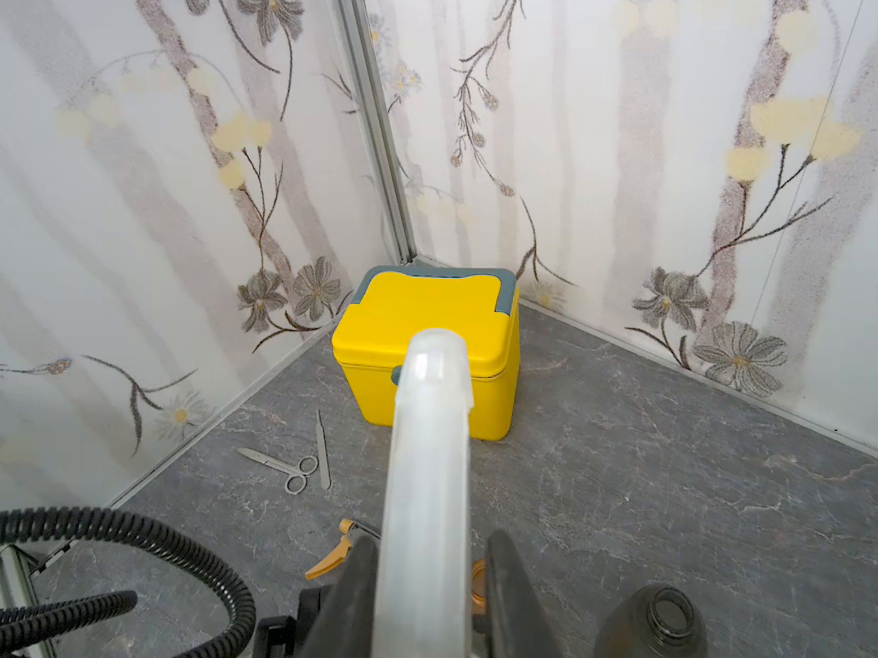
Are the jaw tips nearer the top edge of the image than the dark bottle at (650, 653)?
yes
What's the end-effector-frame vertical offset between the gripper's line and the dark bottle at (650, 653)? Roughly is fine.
down 261 millimeters
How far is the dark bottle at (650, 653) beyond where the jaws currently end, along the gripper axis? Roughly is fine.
129 millimeters
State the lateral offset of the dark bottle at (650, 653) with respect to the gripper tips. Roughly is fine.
right 153 millimeters
